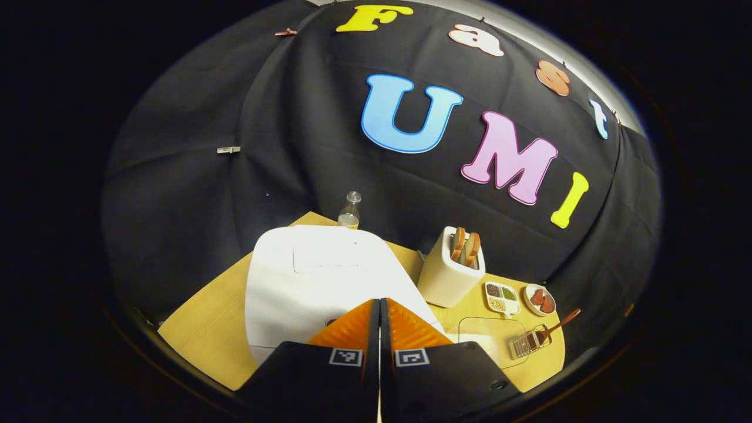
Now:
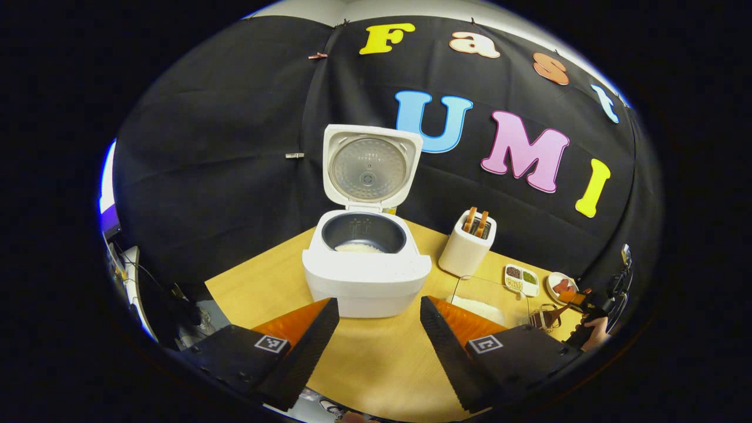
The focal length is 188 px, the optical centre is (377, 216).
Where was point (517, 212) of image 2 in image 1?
[493, 224]
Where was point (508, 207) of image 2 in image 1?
[484, 219]
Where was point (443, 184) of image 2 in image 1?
[413, 190]
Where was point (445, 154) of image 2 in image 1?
[420, 155]
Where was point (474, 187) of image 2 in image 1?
[450, 196]
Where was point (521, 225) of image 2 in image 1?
[496, 238]
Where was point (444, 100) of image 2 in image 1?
[429, 90]
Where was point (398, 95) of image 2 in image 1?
[372, 79]
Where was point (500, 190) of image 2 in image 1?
[478, 201]
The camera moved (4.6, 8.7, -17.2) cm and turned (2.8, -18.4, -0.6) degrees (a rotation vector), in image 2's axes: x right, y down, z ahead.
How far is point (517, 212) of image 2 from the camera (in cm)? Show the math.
In image 1: (493, 224)
Lens distortion: too large to triangulate
Depth ≈ 61.1 cm
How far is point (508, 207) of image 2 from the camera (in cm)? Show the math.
In image 1: (484, 219)
Lens distortion: too large to triangulate
Depth ≈ 62.6 cm
